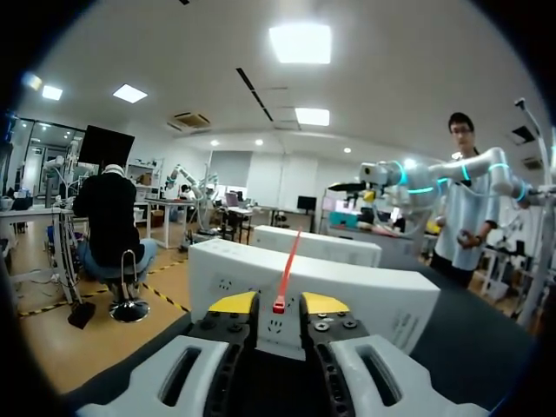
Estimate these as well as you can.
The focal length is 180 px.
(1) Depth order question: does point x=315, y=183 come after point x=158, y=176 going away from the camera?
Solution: Yes.
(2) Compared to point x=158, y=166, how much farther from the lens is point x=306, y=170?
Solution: Around 4.7 feet.
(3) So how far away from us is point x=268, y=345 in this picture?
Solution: Around 0.5 feet.
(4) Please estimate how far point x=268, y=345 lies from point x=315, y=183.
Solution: Around 17.8 feet.
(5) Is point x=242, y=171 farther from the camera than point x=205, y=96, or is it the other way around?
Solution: Point x=242, y=171.
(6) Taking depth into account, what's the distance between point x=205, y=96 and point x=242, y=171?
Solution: Around 10.9 feet.
